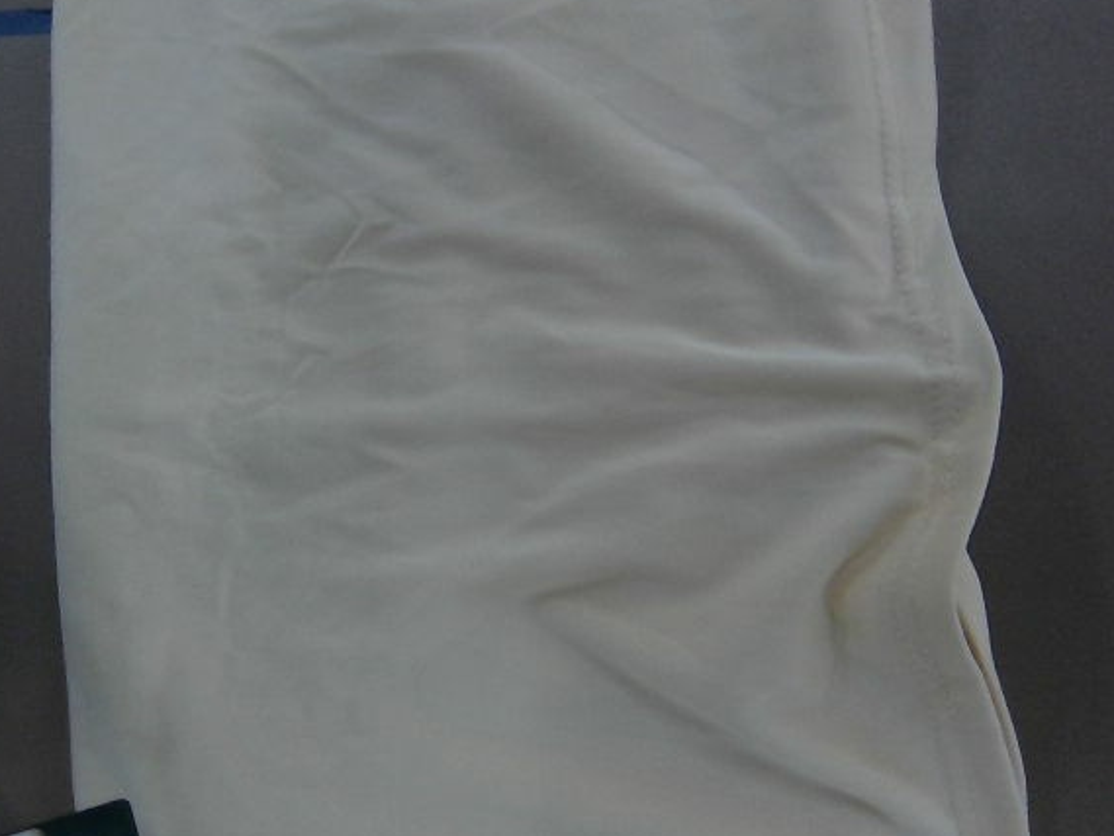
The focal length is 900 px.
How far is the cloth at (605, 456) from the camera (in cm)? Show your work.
True size ≈ 29.0 cm
Edges: (55, 456), (989, 456)
Apparent size = 989 − 55 = 934 px
Distance = focal length × true size ÷ apparent size = 900 × 29.0 ÷ 934 = 27.9 cm
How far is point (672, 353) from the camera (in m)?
0.281
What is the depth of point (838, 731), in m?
0.260
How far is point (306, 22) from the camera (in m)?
0.315
